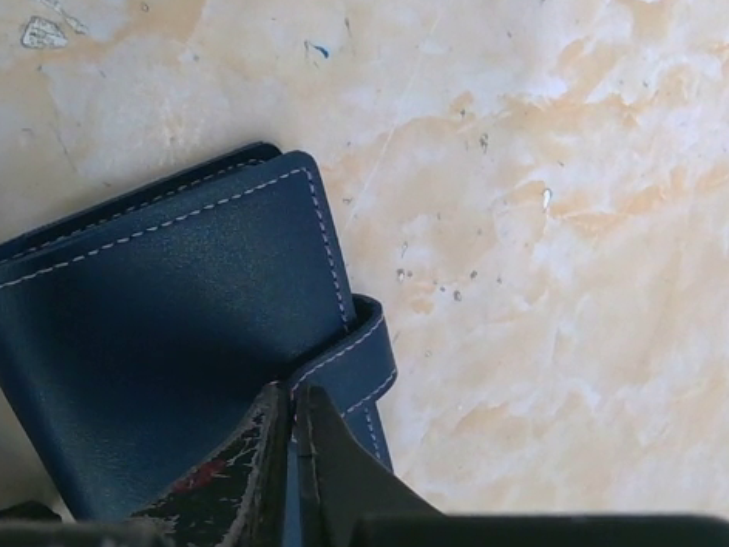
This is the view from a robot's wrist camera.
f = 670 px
So how far away from us is the surface at column 258, row 408 in this picture? [inches]
5.0
Between the surface at column 613, row 422 and the surface at column 30, row 0, which is nearer the lens?
surface at column 30, row 0
Hey, which is nearer the camera, the surface at column 81, row 275 or the surface at column 467, row 509?
surface at column 81, row 275
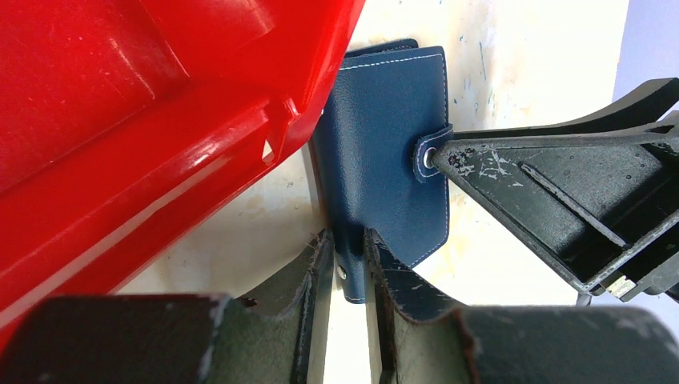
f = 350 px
So how far away from us is the surface at column 218, row 53 in this picture? [inches]
3.5
Between the surface at column 462, row 354 and the surface at column 460, row 185, which is nearer the lens?
surface at column 462, row 354
Hey, which is nearer the camera, the surface at column 287, row 268 or the surface at column 552, row 242?
surface at column 287, row 268
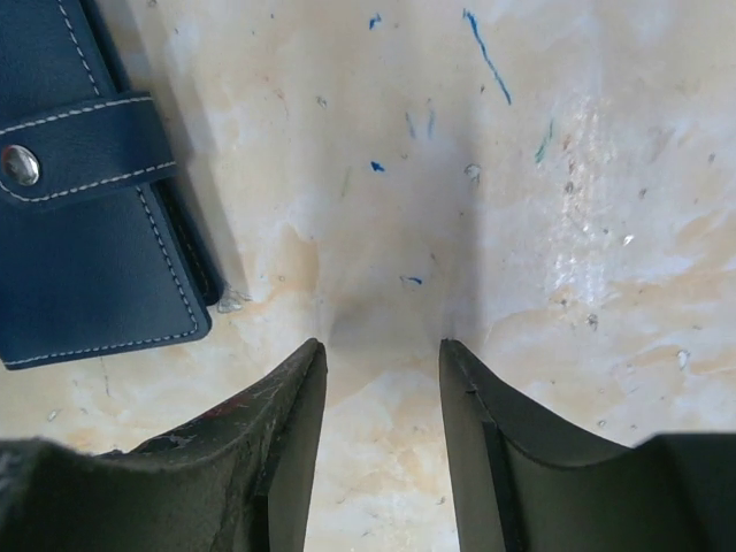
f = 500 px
So how far away from us is the surface at column 136, row 188 in this picture? [inches]
5.2
Between the surface at column 484, row 427 and the surface at column 38, row 352, which is nearer the lens?
surface at column 484, row 427
Hey, which is nearer the camera, the surface at column 722, row 466 or the surface at column 472, row 69?
surface at column 722, row 466
